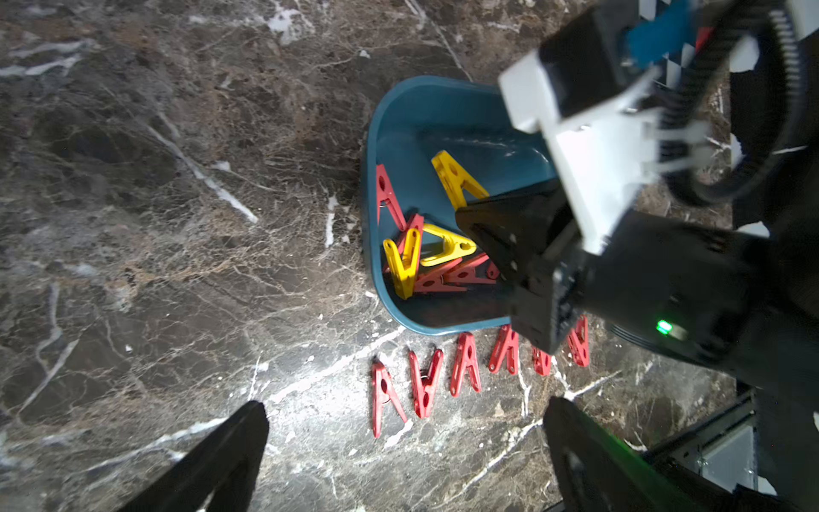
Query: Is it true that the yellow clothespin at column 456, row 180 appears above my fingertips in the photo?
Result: Yes.
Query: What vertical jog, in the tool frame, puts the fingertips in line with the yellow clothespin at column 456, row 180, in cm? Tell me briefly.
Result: The gripper should go 3.2 centimetres up.
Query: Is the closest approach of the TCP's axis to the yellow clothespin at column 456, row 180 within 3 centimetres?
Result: no
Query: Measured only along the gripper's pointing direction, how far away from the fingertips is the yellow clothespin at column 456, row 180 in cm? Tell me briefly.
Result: Something like 15.7 centimetres.
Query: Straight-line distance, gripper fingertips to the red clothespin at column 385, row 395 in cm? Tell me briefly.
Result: Approximately 16.0 centimetres.
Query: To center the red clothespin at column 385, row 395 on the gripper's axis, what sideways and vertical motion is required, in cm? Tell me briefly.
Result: Move the gripper 1.4 centimetres left and 12.4 centimetres down.
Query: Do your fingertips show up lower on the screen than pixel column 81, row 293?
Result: Yes.
